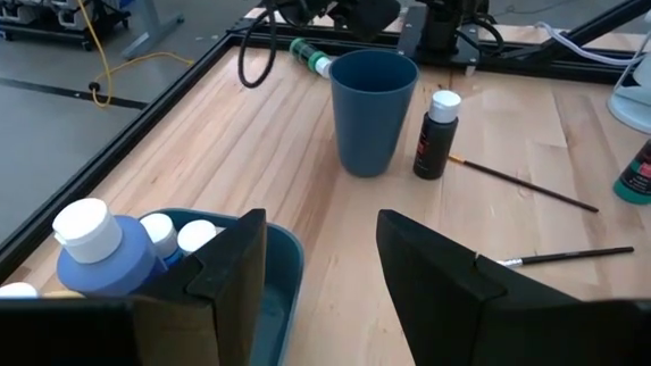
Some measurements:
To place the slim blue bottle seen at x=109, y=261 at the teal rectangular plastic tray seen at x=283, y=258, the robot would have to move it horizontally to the right in the image.
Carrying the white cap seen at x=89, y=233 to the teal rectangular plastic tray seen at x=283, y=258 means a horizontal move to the right in the frame.
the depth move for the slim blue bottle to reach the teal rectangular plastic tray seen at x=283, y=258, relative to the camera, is farther
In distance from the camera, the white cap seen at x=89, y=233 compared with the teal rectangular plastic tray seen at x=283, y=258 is closer.
